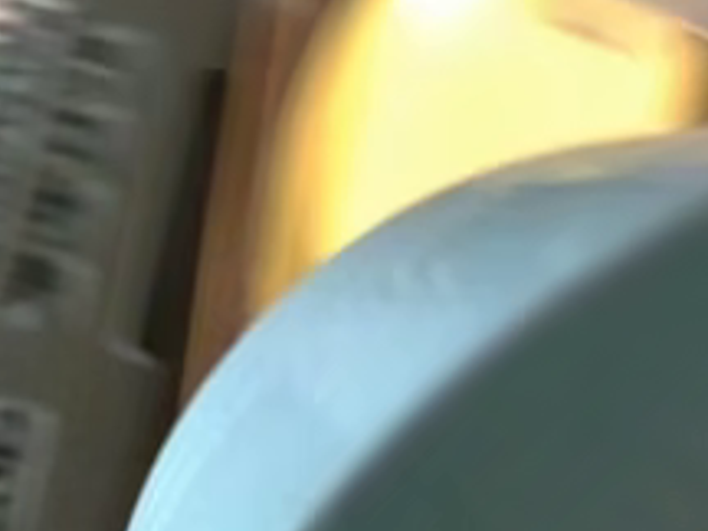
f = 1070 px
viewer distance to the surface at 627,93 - 29.2 centimeters
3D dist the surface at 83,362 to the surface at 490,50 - 22.8 centimeters
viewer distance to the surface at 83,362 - 46.8 centimeters
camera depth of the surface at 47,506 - 45.1 centimeters
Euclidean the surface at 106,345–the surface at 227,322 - 6.4 centimeters
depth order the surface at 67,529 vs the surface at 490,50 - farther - the surface at 67,529
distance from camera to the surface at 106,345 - 47.3 centimeters
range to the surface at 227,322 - 44.9 centimeters
